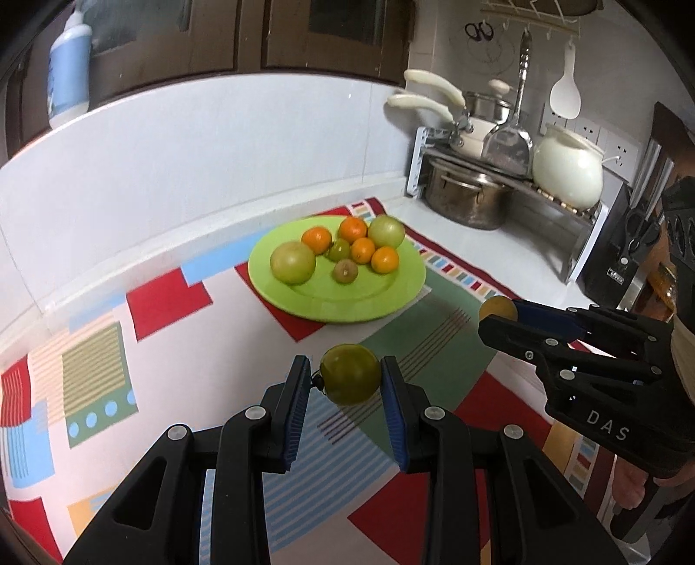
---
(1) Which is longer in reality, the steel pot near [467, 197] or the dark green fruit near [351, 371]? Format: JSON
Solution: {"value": "steel pot"}
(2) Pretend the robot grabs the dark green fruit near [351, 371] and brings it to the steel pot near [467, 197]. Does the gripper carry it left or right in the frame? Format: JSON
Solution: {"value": "right"}
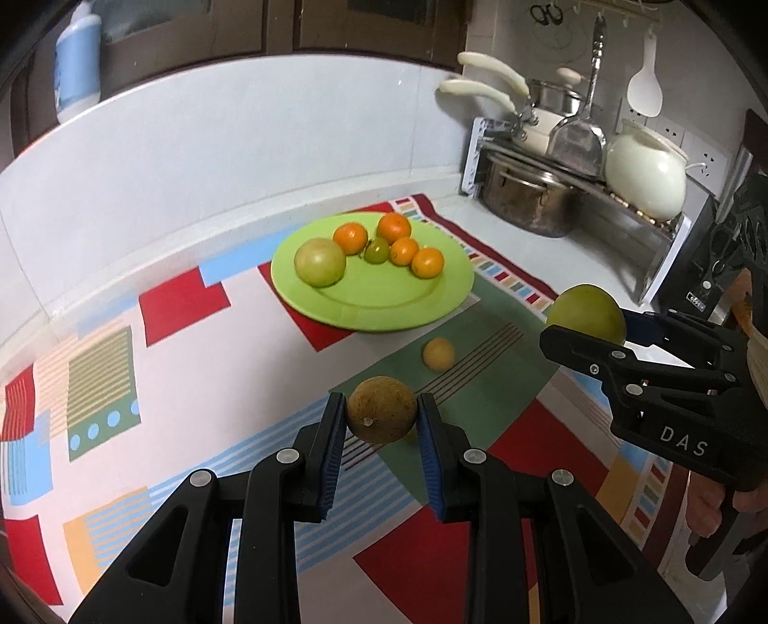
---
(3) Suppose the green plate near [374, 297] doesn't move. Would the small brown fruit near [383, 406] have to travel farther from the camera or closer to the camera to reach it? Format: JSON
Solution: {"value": "farther"}
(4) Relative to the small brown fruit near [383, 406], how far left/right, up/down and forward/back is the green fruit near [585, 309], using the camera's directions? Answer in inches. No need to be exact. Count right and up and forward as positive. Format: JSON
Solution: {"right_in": 4, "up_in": 1, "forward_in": 1}
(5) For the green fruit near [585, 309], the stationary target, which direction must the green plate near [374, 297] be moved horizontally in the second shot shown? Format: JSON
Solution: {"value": "right"}
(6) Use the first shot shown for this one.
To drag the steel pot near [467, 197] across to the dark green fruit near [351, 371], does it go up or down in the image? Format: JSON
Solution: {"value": "down"}
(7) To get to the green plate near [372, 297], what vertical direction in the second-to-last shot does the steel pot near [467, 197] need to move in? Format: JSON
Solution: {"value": "down"}
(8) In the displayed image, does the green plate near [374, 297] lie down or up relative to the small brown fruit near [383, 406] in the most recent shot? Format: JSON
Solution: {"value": "up"}
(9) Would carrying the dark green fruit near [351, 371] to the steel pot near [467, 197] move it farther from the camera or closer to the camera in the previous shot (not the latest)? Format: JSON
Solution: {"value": "farther"}
